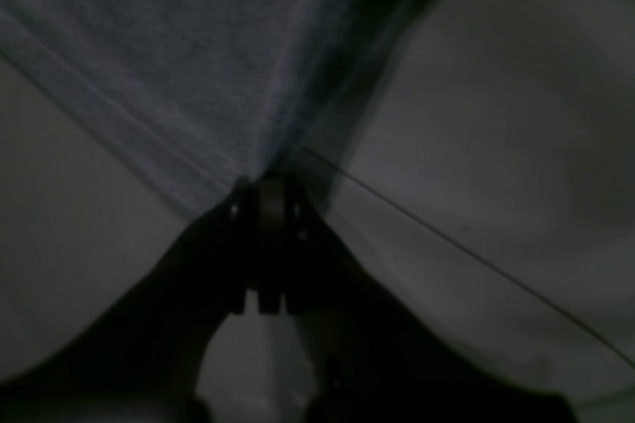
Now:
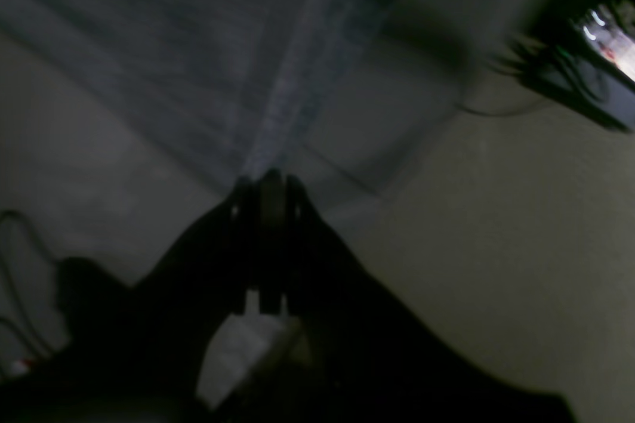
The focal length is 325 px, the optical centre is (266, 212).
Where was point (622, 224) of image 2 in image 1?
out of view
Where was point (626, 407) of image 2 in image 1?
out of view
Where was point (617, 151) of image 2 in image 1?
out of view
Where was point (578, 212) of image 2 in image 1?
out of view
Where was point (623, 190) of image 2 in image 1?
out of view
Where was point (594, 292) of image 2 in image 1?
out of view
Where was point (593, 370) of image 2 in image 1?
out of view
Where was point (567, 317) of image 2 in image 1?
out of view
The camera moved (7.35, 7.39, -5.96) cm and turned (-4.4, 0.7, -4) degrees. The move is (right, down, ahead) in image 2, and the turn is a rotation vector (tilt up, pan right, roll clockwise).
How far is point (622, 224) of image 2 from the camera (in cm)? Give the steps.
Same point in image 1: out of view, so can't triangulate
Depth by eye ≈ 63.6 cm
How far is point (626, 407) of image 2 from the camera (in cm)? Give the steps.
Same point in image 1: out of view, so can't triangulate
Depth by eye ≈ 72.7 cm
